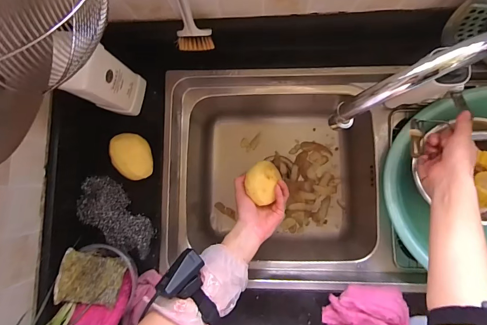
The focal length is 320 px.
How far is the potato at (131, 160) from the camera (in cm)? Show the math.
Endpoints: (131, 133), (131, 180)
True size ≈ 9.0 cm
Size in the image = 180 - 133 = 47 px
Distance from the camera = focal length · true size / size in the image = 320 · 9.0 / 47 = 61.3 cm
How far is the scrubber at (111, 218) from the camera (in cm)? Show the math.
Endpoints: (80, 185), (151, 241)
True size ≈ 16.9 cm
Size in the image = √((151 - 80)² + (241 - 185)²) = 90 px
Distance from the camera = focal length · true size / size in the image = 320 · 16.9 / 90 = 60.1 cm
